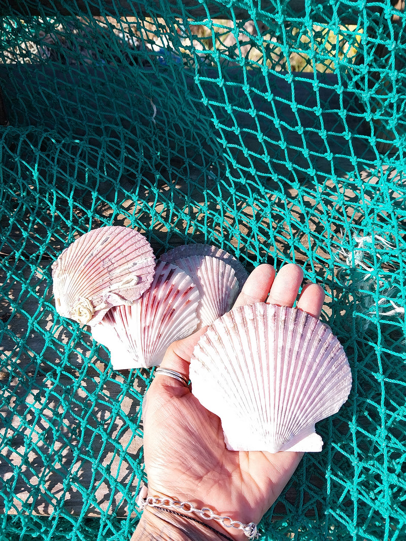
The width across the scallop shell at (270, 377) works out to 9.2 centimeters.
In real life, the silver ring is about 2.1 centimeters long.
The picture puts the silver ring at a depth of 28.6 centimeters.
